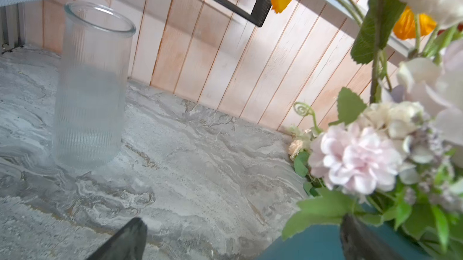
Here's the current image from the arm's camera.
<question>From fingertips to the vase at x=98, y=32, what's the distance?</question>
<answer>About 8.9 inches.</answer>
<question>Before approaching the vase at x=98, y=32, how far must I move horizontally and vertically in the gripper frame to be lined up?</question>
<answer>Left by 5.7 inches, then up by 2.6 inches.</answer>
